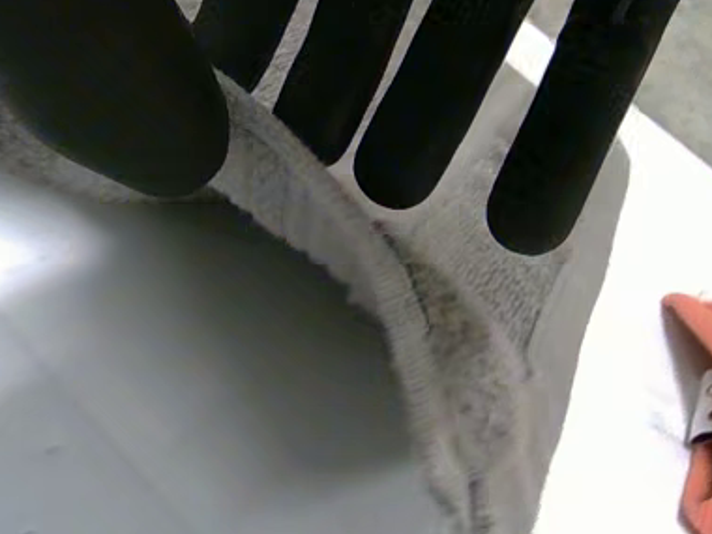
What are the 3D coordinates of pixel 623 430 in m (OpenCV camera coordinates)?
(0.083, 0.050, 0.239)

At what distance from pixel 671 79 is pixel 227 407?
52.4cm

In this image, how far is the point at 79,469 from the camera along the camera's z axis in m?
0.134

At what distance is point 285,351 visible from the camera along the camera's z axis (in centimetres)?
17.2

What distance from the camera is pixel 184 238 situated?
17.8 centimetres

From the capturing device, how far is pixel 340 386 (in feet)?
0.573

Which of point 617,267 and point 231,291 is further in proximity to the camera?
point 617,267

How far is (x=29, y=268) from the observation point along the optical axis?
6.02 inches

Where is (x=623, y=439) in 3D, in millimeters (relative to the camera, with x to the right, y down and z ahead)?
(81, 52, 234)

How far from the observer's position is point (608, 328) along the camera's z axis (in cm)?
28.0

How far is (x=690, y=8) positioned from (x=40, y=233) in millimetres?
535

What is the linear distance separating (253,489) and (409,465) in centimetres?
4.1

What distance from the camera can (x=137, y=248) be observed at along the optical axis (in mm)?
169

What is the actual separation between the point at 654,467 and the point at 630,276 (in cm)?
11.1

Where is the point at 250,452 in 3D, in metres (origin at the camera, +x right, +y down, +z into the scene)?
(-0.022, 0.038, 0.153)

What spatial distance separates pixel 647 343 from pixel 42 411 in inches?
8.89

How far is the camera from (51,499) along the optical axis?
5.03 inches

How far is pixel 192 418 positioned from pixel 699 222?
0.382 meters

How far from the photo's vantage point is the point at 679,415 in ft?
0.855
